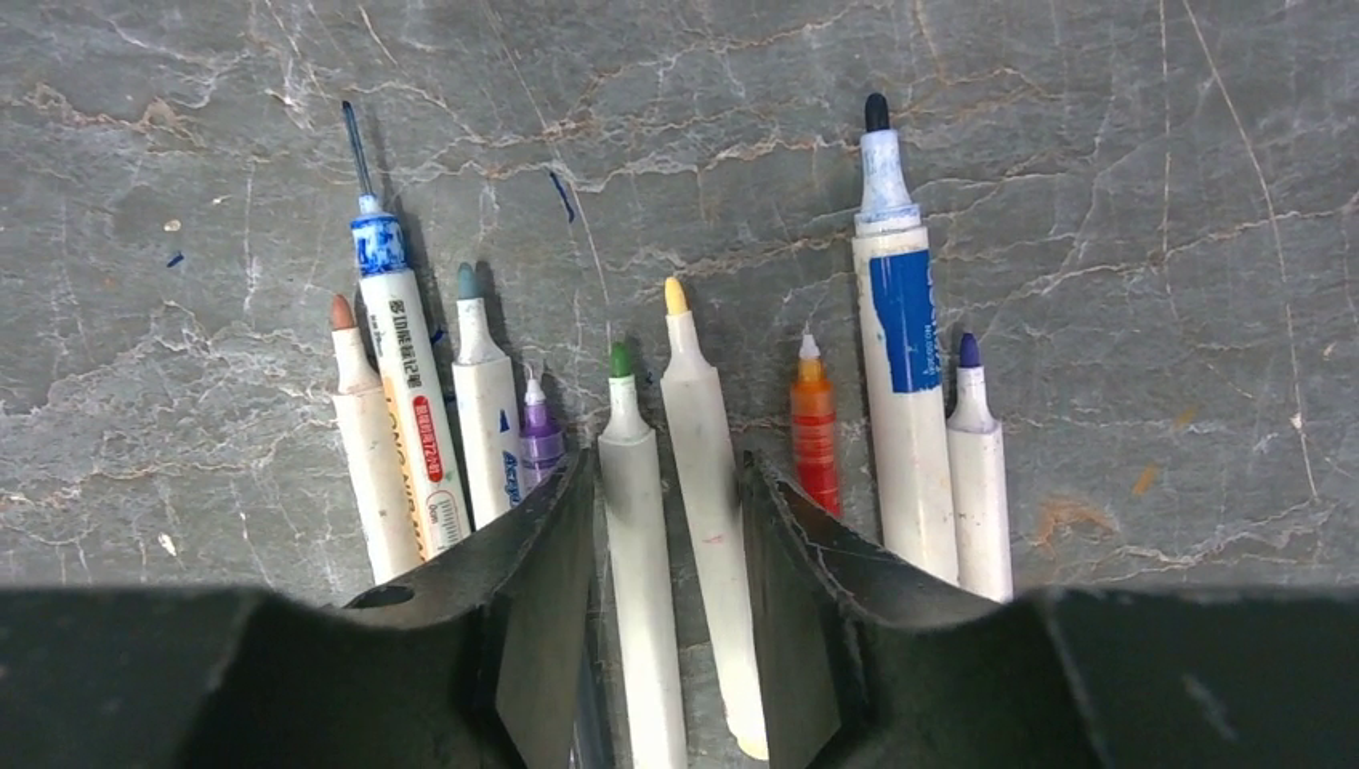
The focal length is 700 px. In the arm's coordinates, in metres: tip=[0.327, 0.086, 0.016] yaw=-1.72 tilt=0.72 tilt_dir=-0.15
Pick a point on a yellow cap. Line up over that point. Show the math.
Yellow cap: at (677, 305)
Spot straight below the gripper: (668, 463)
Error right in the picture ≈ 0.001 m
Error up in the picture ≈ 0.034 m
Picture right, in the arm's axes = (cos(yaw), sin(yaw)) = (cos(-1.72), sin(-1.72)) = (-0.149, -0.989)
Picture up, in the arm's axes = (-sin(yaw), cos(yaw)) = (0.989, -0.149)
Move = error right × picture right + error up × picture up = 0.001 × (-0.149, -0.989) + 0.034 × (0.989, -0.149) = (0.033, -0.006) m
Target = tip + move = (0.327, 0.086) + (0.033, -0.006) = (0.360, 0.080) m
Length of the move = √(0.033² + (-0.006)²) = 0.034 m
Lined up before the move (within 0.02 m)? 0.034 ≥ 0.02, so no
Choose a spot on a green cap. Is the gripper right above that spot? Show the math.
Green cap: at (621, 367)
Spot straight below the gripper: (668, 463)
Error right in the picture ≈ -0.010 m
Error up in the picture ≈ 0.021 m
Picture right, in the arm's axes = (cos(yaw), sin(yaw)) = (cos(-1.72), sin(-1.72)) = (-0.149, -0.989)
Picture up, in the arm's axes = (-sin(yaw), cos(yaw)) = (0.989, -0.149)
Move = error right × picture right + error up × picture up = -0.010 × (-0.149, -0.989) + 0.021 × (0.989, -0.149) = (0.022, 0.007) m
Target = tip + move = (0.327, 0.086) + (0.022, 0.007) = (0.349, 0.093) m
Length of the move = √(0.022² + 0.007²) = 0.023 m
Lined up (within 0.02 m)? 0.023 ≥ 0.02, so no
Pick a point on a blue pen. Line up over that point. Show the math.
Blue pen: at (898, 335)
Spot straight below the gripper: (668, 463)
Error right in the picture ≈ 0.045 m
Error up in the picture ≈ 0.028 m
Picture right, in the arm's axes = (cos(yaw), sin(yaw)) = (cos(-1.72), sin(-1.72)) = (-0.149, -0.989)
Picture up, in the arm's axes = (-sin(yaw), cos(yaw)) = (0.989, -0.149)
Move = error right × picture right + error up × picture up = 0.045 × (-0.149, -0.989) + 0.028 × (0.989, -0.149) = (0.021, -0.049) m
Target = tip + move = (0.327, 0.086) + (0.021, -0.049) = (0.348, 0.037) m
Length of the move = √(0.021² + (-0.049)²) = 0.053 m
Lined up before the move (within 0.02 m)? 0.053 ≥ 0.02, so no
